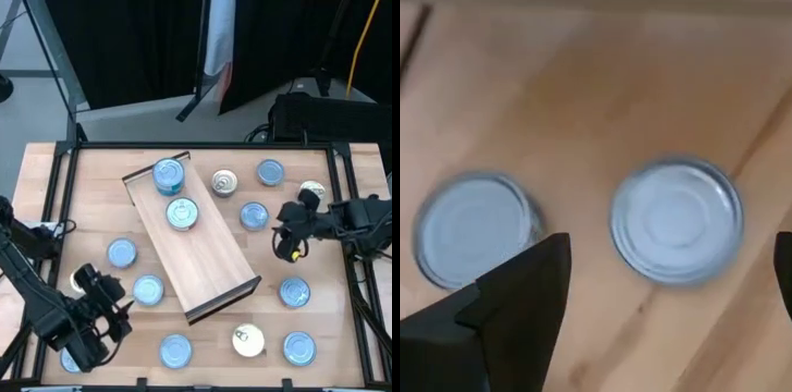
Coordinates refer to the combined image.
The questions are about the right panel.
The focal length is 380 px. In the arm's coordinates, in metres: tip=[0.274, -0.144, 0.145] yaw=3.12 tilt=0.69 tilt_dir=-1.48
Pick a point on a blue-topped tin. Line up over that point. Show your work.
Blue-topped tin: pixel (676, 219)
Where the gripper would land: (671, 288)
Offset right in the picture ~ 0.005 m
Offset up in the picture ~ 0.043 m
Picture right, in the arm's axes = (cos(yaw), sin(yaw)) = (cos(3.12), sin(3.12)) = (-1.000, 0.022)
Picture up, in the arm's axes = (-sin(yaw), cos(yaw)) = (-0.022, -1.000)
Move = offset right * picture right + offset up * picture up = 0.005 * (-1.000, 0.022) + 0.043 * (-0.022, -1.000) = (-0.006, -0.043) m
Goal = tip + move = (0.274, -0.144) + (-0.006, -0.043) = (0.268, -0.187) m
Distance to move = sqrt((-0.006)**2 + (-0.043)**2) = 0.043 m
Lined up before the move (within 0.02 m)? 0.043 >= 0.02, so no
